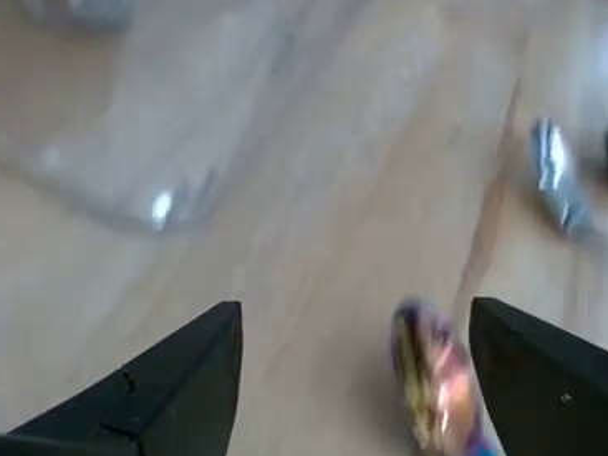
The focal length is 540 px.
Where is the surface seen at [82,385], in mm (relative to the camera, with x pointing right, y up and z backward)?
(-55, -39, -132)

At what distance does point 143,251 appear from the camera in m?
0.159

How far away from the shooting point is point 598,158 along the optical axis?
0.333 m

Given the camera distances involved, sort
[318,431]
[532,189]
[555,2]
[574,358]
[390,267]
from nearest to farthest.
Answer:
1. [574,358]
2. [318,431]
3. [390,267]
4. [532,189]
5. [555,2]

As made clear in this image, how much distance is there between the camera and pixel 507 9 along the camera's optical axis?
399 mm

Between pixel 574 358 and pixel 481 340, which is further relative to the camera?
pixel 481 340

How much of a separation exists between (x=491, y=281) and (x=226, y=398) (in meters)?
0.161

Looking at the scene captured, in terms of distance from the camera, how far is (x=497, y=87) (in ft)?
1.055

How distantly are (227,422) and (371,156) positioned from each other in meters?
0.158

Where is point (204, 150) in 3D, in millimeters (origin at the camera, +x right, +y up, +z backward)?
(-35, 28, -190)

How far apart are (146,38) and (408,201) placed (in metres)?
0.123

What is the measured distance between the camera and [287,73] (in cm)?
23.5

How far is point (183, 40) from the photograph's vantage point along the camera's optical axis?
8.44 inches

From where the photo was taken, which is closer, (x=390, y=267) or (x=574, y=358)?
(x=574, y=358)

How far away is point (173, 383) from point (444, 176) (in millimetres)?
200

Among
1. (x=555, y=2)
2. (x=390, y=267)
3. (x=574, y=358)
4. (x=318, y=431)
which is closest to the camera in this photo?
(x=574, y=358)

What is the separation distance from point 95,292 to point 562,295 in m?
0.198

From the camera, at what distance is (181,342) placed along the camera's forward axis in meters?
0.084

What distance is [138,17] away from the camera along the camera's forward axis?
0.210 m

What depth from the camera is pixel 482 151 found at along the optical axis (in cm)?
27.4

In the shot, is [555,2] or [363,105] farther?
[555,2]

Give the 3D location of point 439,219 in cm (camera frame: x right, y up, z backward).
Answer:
(5.8, 0.4, -23.0)
